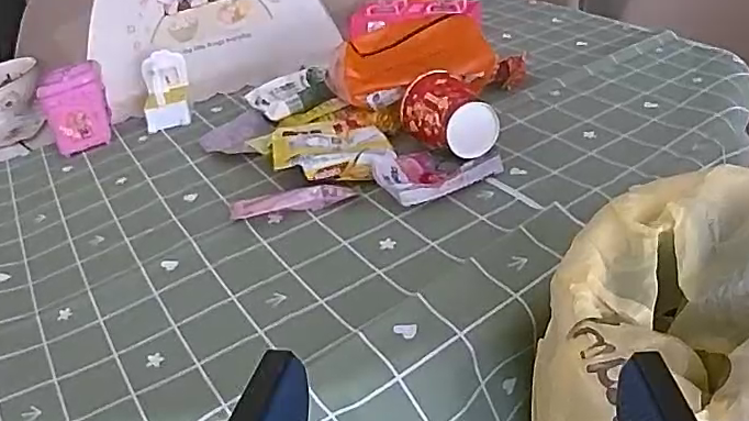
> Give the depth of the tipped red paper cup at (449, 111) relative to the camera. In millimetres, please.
561 millimetres
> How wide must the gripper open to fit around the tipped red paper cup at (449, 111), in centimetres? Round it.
6 centimetres
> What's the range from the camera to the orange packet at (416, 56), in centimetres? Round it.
64 centimetres
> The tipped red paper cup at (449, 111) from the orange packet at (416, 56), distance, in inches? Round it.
4 inches
